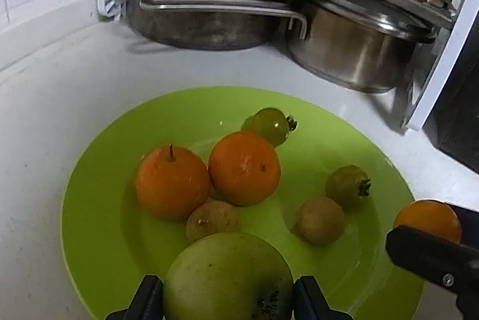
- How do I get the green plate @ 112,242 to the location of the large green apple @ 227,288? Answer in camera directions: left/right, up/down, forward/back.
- Right by 0.060 metres, then down by 0.005 metres, then back by 0.063 metres.
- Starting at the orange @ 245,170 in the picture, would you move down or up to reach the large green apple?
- Down.
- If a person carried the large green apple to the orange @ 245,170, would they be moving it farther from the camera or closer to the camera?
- Farther.
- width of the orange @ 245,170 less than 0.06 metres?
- Yes.
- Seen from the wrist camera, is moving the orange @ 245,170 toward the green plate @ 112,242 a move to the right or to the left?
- Left.
